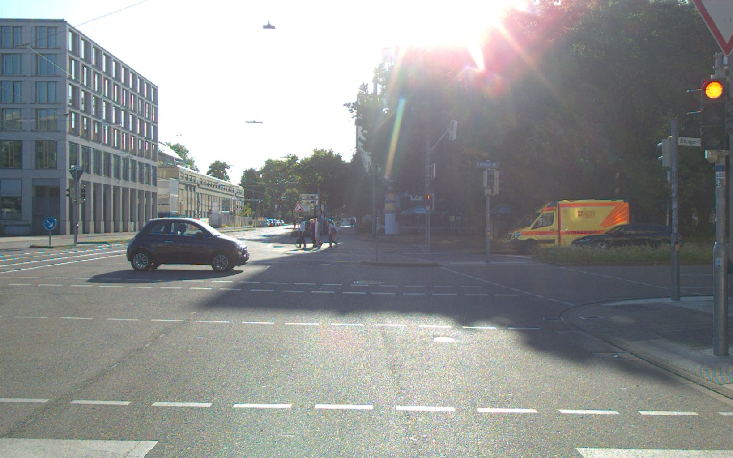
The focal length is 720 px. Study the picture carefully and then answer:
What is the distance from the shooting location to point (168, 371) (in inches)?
298

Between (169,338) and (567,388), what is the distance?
16.9 ft

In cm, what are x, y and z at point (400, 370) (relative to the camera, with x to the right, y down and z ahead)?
(37, 149, 796)

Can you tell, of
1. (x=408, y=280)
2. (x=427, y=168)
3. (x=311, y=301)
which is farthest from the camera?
(x=427, y=168)

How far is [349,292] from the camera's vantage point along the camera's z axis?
53.4ft

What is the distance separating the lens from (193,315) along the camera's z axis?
12.1 metres

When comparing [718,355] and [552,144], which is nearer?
[718,355]

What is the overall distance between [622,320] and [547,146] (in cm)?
3200

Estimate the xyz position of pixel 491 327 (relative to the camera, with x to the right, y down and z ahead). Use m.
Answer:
(1.98, 1.49, 11.43)

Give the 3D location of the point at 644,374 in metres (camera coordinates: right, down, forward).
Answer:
(3.03, 1.51, 7.88)

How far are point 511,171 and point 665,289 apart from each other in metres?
27.5

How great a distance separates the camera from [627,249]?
25002mm

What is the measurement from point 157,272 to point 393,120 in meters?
32.2

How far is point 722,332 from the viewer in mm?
10090

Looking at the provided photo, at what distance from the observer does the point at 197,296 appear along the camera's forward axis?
1475 centimetres

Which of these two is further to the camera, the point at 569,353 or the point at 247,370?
the point at 569,353

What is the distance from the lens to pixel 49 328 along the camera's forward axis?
10207mm

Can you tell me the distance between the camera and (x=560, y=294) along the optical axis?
53.9 feet

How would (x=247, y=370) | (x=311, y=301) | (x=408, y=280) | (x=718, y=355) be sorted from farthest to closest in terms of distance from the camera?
(x=408, y=280) → (x=311, y=301) → (x=718, y=355) → (x=247, y=370)

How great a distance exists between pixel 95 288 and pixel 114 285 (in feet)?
2.86

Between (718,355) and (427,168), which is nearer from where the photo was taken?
(718,355)

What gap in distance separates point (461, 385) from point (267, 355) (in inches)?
101

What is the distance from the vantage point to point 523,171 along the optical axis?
44.8m
